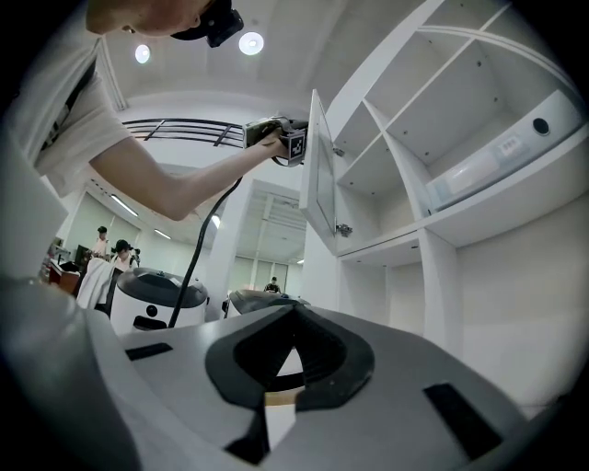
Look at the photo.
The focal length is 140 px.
- Camera-to-surface at 370,292 range in centimetres?
- 42.8 cm.
- Is the surface at 296,196 more remote from the camera than the surface at 419,199? Write 1 for yes and 0 for no.
- 1
- Distance of the surface at 282,169 from the lens in centimetres?
- 186.2 cm.
- farther from camera: the surface at 382,239 or the surface at 173,290?
- The surface at 173,290.
- how about the surface at 396,222, is it farther than 29 cm from the camera
Write 1 for yes and 0 for no.
- 1
